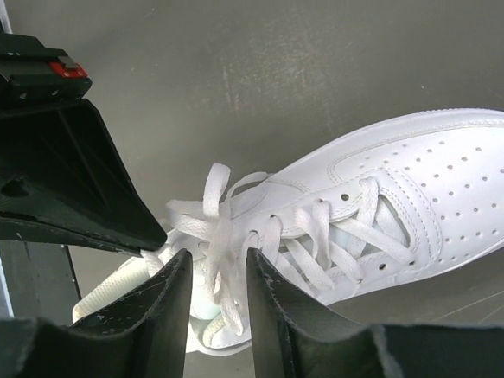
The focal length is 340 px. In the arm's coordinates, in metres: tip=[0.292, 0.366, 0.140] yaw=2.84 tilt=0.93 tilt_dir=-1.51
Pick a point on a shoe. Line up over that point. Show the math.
Shoe: pixel (393, 205)
Going straight down, the gripper lands at: (237, 250)
Error right in the picture ≈ 0.070 m
Error up in the picture ≈ 0.023 m
Picture right, in the arm's axes = (cos(yaw), sin(yaw)) = (cos(2.84), sin(2.84)) = (-0.955, 0.297)
Picture up, in the arm's axes = (-sin(yaw), cos(yaw)) = (-0.297, -0.955)
Move = error right × picture right + error up × picture up = 0.070 × (-0.955, 0.297) + 0.023 × (-0.297, -0.955) = (-0.074, -0.001) m
Target = tip + move = (0.292, 0.366) + (-0.074, -0.001) = (0.218, 0.365) m
Distance to move = √((-0.074)² + (-0.001)²) = 0.074 m
Lined up before moving (within 0.02 m)? 0.074 ≥ 0.02, so no
